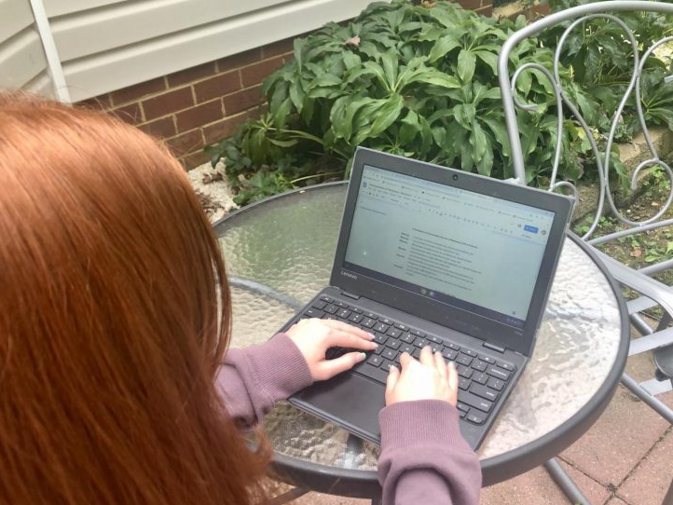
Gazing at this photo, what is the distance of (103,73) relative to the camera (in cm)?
256

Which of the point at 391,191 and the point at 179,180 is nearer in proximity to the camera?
the point at 179,180

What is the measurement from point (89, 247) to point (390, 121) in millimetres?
2004

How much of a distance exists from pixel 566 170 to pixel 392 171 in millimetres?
1846

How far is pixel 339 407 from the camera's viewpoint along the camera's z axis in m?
0.98

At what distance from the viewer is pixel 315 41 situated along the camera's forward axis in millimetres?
2938

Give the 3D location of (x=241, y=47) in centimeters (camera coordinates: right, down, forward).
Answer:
(-44, -95, 296)

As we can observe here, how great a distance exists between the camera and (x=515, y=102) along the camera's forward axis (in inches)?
65.4

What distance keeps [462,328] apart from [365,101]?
1.59 metres

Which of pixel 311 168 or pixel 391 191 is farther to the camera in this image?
pixel 311 168

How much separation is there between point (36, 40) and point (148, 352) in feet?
7.12

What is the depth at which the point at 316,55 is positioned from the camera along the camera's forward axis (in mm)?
2860

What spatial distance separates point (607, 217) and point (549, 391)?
2.13 meters

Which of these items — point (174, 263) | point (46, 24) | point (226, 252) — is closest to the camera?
point (174, 263)

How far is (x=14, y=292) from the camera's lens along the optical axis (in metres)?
0.50

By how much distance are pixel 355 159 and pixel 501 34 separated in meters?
1.99

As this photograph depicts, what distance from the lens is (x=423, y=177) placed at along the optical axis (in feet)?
3.63

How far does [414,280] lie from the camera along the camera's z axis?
1140 mm

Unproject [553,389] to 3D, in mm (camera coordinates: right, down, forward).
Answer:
(362, 230, 1044)

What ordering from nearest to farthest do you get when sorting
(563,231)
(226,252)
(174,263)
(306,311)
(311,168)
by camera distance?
1. (174,263)
2. (563,231)
3. (306,311)
4. (226,252)
5. (311,168)

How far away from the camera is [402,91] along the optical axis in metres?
2.64

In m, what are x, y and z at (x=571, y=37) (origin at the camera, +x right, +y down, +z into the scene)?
(1.17, -1.07, 3.14)

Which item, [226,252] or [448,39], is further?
[448,39]
